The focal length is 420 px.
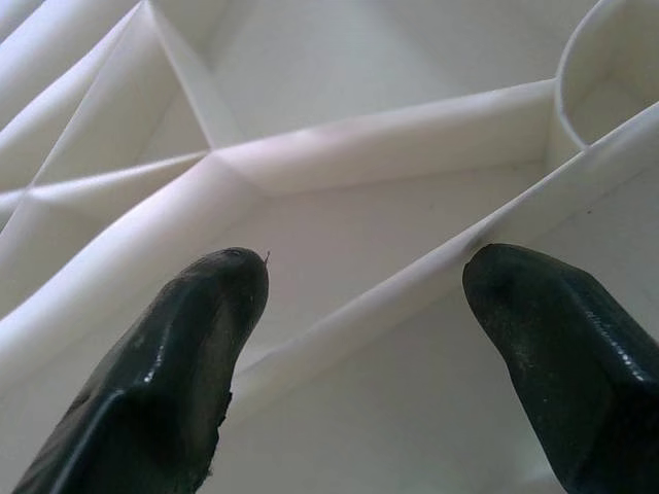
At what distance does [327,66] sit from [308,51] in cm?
1.3

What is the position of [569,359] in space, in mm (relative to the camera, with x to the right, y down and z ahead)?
(37, 17, 65)

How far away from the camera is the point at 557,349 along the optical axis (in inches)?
2.66

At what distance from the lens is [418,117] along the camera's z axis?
108 millimetres

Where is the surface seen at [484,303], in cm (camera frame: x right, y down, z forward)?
(3.3, 1.2, 9.1)

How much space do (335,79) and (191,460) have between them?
0.134 meters

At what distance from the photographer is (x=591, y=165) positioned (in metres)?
0.090

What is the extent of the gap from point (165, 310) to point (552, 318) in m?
0.063

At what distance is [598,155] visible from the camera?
0.089 metres

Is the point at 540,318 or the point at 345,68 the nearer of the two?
the point at 540,318

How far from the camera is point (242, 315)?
0.087 metres

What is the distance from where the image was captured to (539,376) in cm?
7.3

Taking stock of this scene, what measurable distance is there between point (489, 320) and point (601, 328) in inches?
1.16

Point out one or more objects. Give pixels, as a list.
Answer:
- raised rib (413, 287)
- round socket (618, 72)

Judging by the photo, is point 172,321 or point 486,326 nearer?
point 172,321

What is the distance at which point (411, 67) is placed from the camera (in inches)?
5.67

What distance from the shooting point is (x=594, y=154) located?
0.088 metres
